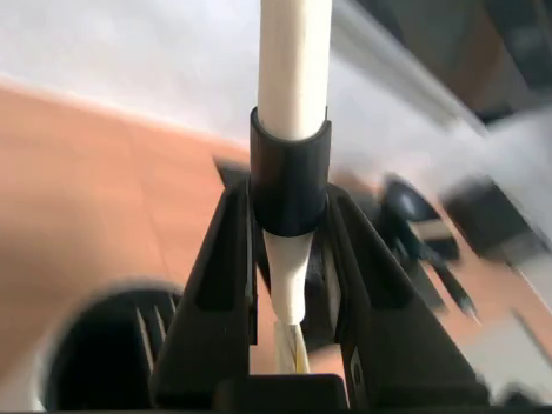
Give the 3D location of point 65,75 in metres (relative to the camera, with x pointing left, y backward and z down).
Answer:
(0.318, -0.563, -0.198)

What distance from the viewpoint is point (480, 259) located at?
1.693m

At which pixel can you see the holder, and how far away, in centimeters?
(100, 348), 23.0 centimeters

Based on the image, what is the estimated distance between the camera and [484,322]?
1.362m

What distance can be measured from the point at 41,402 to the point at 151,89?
1.846 ft

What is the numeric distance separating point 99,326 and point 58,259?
26.1 cm

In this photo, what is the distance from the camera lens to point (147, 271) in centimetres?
53.2

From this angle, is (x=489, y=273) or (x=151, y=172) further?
(x=489, y=273)

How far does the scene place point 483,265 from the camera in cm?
168.7

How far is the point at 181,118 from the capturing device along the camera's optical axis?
74.2cm

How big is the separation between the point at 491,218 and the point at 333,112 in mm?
1172

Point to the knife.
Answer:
(293, 67)

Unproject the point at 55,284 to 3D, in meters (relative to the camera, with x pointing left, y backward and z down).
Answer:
(0.255, -0.429, 0.089)

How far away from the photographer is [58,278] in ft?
1.427

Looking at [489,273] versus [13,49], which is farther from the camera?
[489,273]

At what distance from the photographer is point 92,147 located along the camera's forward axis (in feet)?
1.943

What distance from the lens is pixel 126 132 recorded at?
669 mm

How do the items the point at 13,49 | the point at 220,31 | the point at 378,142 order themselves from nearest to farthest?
the point at 13,49, the point at 220,31, the point at 378,142

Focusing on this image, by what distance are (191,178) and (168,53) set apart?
8.76 inches
